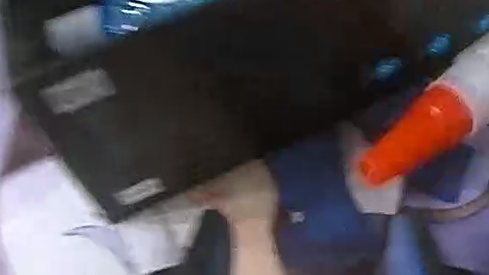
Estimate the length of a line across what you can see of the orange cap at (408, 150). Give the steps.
Real size ≈ 3.9 cm
Endpoints: (373, 186), (461, 99)
Size in pixels = √((461 − 373)² + (186 − 99)²) = 124 px
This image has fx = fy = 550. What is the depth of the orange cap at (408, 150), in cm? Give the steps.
Depth = focal length × real size ÷ size in pixels = 550 × 3.9 ÷ 124 = 17.3 cm
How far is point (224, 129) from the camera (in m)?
0.16
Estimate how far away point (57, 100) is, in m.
0.12
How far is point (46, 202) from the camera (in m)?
0.17
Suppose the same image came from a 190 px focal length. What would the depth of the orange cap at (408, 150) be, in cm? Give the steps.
Depth = focal length × real size ÷ size in pixels = 190 × 3.9 ÷ 124 = 6.0 cm
